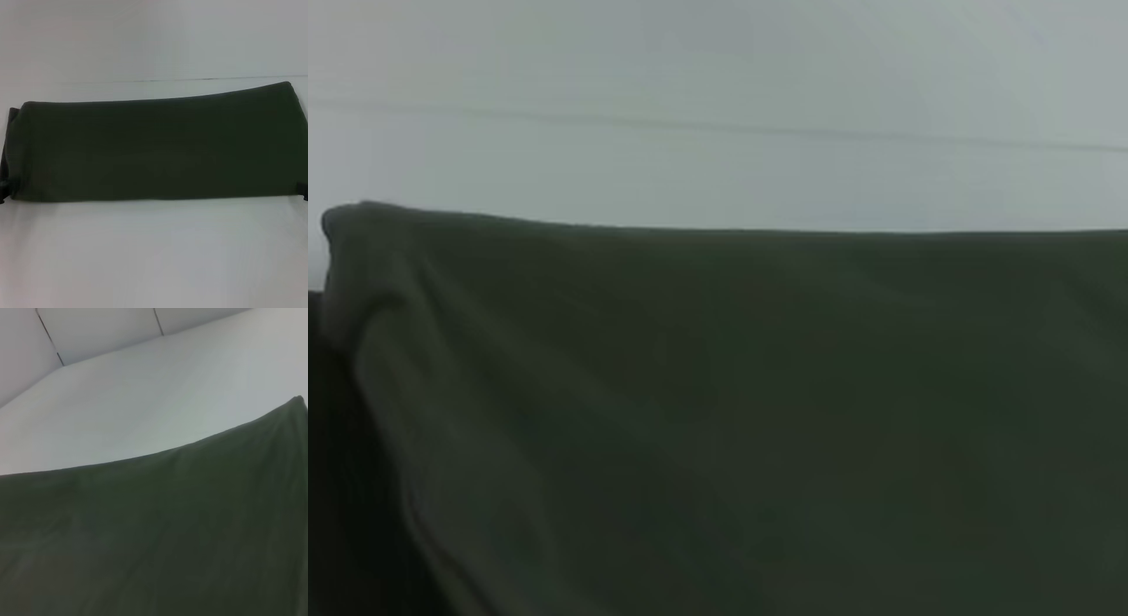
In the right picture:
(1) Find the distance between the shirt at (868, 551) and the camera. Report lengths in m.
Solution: 0.319 m
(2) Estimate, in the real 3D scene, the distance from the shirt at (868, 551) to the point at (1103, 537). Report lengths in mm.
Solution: 72 mm
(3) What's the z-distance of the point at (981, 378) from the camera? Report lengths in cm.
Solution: 39.4 cm
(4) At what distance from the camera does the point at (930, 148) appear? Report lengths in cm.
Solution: 49.8 cm
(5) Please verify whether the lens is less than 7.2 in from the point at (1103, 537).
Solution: No
